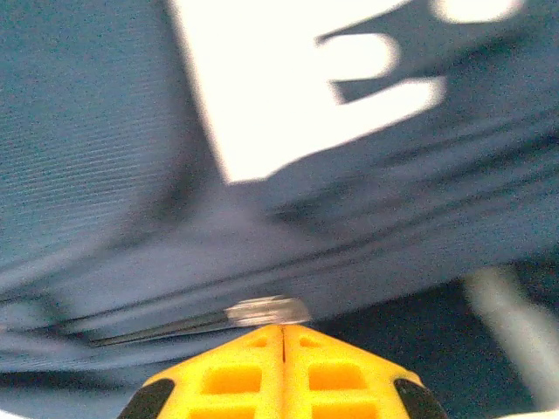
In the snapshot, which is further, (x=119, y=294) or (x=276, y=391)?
(x=119, y=294)

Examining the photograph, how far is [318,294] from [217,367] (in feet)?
0.136

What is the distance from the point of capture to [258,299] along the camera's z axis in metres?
0.104

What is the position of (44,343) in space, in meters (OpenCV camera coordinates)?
(-0.080, 0.044, 0.116)

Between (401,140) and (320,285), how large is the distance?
0.047 meters

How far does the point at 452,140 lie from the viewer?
83 mm

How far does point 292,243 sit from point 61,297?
2.98 inches

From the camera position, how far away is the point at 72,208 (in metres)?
0.098

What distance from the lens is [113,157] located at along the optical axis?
0.096 metres

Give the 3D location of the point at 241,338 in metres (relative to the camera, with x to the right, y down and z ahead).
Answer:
(-0.009, 0.030, 0.082)

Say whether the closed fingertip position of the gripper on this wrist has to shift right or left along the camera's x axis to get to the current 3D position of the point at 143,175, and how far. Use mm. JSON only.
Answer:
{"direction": "left", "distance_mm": 39}

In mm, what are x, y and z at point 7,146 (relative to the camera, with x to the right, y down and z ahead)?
(-75, -18, 93)

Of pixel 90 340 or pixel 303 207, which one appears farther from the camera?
pixel 90 340

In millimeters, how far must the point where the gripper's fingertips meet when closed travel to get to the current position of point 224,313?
23

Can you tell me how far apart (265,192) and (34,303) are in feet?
0.272

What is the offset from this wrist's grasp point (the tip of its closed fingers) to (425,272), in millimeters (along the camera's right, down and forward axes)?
(42, -18, 6)

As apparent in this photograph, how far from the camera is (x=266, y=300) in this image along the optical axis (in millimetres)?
104

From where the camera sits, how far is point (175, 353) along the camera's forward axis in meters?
0.113

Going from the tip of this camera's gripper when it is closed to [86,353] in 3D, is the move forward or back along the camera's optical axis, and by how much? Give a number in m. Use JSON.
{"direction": "forward", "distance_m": 0.025}

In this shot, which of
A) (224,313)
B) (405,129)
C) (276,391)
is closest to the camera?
(276,391)

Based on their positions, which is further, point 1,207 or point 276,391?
point 1,207

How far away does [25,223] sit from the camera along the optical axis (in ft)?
0.322

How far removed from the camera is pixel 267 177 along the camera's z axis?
0.313ft

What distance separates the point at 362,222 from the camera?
0.306ft

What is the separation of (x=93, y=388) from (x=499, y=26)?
16.8cm

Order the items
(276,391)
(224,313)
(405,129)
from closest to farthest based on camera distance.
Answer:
(276,391)
(405,129)
(224,313)

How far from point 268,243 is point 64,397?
0.337 ft
